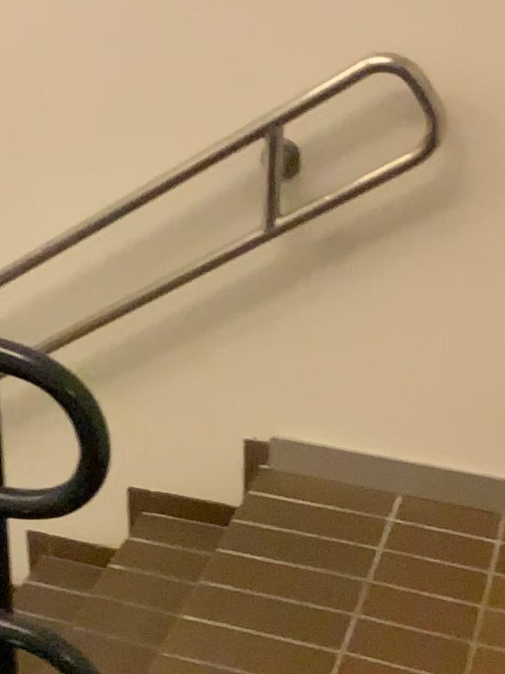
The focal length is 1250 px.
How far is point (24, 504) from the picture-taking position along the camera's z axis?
1.30 metres

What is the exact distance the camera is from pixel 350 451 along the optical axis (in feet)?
8.61

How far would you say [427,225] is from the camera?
2.34 meters

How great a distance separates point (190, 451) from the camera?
2.72 metres

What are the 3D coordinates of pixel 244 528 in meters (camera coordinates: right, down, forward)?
(-0.02, 0.39, 2.53)

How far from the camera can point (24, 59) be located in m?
2.43

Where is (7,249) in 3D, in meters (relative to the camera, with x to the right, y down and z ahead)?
(-0.53, -0.19, 2.67)

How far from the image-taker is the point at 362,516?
2.53 metres

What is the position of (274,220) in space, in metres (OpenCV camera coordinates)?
(0.04, -0.22, 2.43)

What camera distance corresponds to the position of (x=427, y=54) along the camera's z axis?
220 cm

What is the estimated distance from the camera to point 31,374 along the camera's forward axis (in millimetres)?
1181

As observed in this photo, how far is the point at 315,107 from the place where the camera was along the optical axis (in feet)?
7.54
